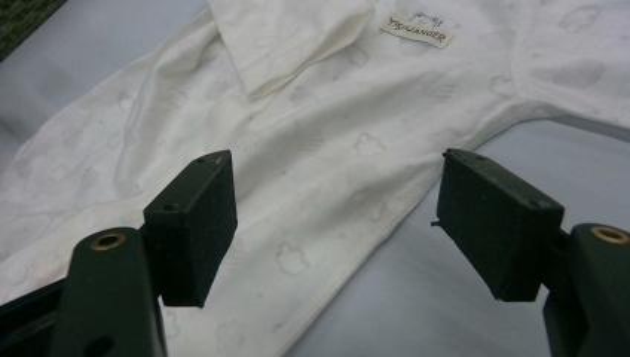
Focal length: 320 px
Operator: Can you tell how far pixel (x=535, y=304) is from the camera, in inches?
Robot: Estimated at 4.5 inches.
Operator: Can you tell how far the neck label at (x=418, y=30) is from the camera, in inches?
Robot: Estimated at 7.4 inches.
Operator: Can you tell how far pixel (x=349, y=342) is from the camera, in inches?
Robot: Estimated at 4.9 inches.
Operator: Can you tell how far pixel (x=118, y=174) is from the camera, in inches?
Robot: Estimated at 7.9 inches.
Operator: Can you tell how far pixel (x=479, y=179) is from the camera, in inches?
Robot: Estimated at 3.3 inches.
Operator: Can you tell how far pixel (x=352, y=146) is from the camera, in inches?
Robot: Estimated at 6.5 inches.
